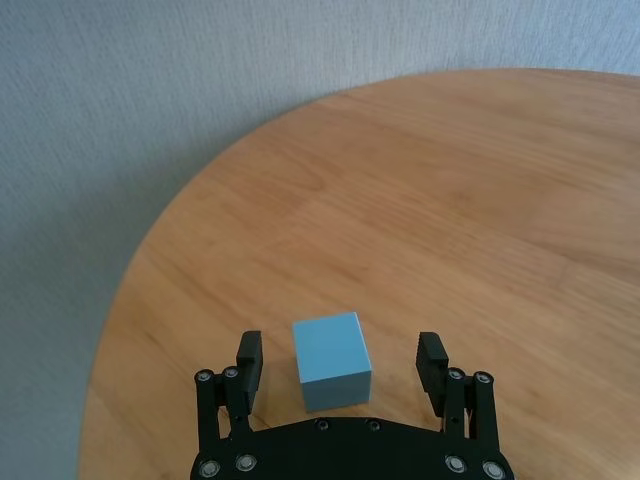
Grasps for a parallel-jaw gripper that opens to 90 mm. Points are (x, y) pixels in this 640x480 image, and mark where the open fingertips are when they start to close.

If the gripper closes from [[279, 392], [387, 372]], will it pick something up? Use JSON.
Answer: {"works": true}

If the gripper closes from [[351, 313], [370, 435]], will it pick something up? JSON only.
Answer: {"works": true}

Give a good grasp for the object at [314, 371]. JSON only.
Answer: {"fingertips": [[276, 381], [386, 361]]}

